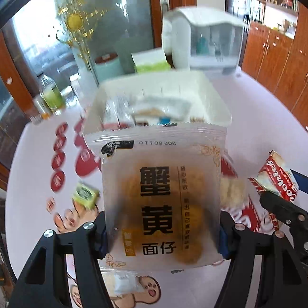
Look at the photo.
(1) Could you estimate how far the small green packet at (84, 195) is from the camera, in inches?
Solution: 10.8 in
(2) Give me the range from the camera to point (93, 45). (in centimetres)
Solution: 42.4 cm
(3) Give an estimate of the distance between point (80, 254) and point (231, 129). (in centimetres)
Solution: 40.6 cm
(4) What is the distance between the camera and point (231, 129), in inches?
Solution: 13.9 in
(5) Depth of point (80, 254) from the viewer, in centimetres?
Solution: 5.3 cm
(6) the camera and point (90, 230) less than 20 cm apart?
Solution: Yes
